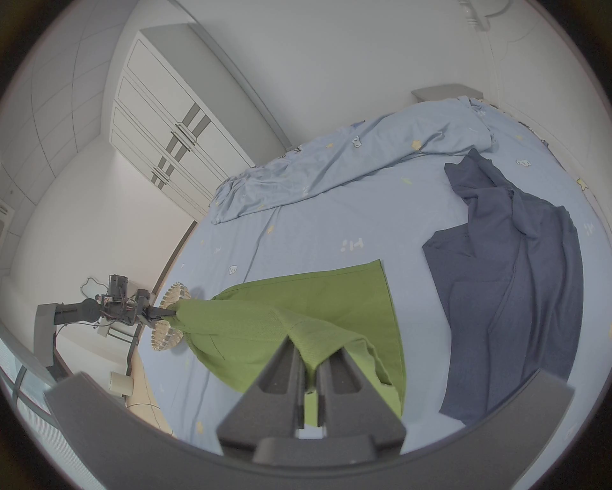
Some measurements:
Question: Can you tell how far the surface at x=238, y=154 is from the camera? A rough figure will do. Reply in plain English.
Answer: The distance from the camera to the surface at x=238, y=154 is 1.11m.

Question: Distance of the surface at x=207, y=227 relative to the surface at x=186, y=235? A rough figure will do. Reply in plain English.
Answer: The distance from the surface at x=186, y=235 to the surface at x=207, y=227 is 2.80m.

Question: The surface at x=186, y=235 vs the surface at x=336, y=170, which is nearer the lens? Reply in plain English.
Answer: Of the surface at x=186, y=235 and the surface at x=336, y=170, the shallower in depth is the surface at x=336, y=170.

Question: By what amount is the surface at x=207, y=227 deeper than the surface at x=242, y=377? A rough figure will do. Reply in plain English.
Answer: The difference in camera distance, the surface at x=207, y=227 minus the surface at x=242, y=377, is 0.75m.

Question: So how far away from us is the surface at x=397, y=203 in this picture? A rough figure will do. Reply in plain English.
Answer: The distance between the lens and the surface at x=397, y=203 is 0.35m.

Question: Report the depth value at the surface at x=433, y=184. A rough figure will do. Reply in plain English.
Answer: Judging by eye, the surface at x=433, y=184 is 0.32m from the camera.

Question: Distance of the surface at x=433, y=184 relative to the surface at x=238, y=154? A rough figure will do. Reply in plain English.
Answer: The distance from the surface at x=238, y=154 to the surface at x=433, y=184 is 1.26m.

